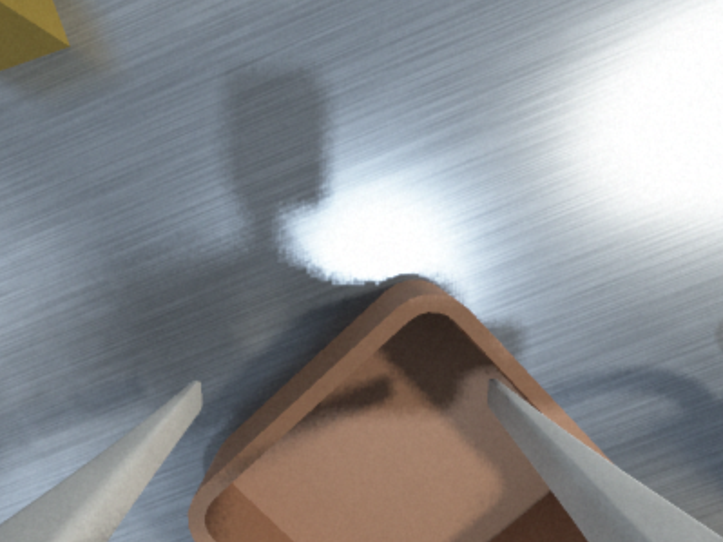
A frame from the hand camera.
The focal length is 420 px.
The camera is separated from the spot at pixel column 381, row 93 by 0.165 m.
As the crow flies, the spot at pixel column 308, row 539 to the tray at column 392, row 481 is 0.045 m.
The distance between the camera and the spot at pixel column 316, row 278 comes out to 0.173 m.
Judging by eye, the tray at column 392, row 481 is 0.182 m from the camera.
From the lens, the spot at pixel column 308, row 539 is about 0.183 m away.
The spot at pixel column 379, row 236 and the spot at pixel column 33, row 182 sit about 0.141 m from each other.
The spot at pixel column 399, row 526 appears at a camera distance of 0.184 m.
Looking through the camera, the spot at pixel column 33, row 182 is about 0.162 m away.
